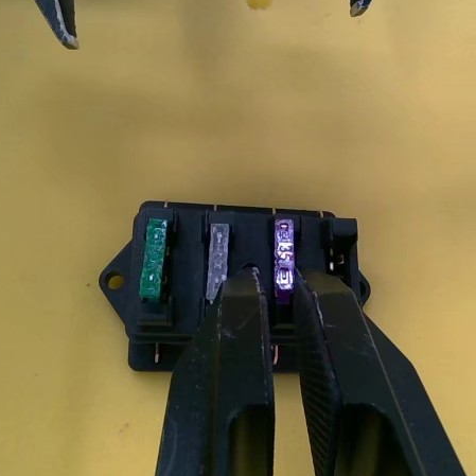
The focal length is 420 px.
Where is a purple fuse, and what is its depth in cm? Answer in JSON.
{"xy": [284, 233], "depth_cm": 11.6}
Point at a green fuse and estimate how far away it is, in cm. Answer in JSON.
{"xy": [157, 228], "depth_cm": 11.2}
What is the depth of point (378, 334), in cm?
6.8
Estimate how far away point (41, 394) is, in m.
0.107
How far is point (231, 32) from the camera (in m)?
0.156
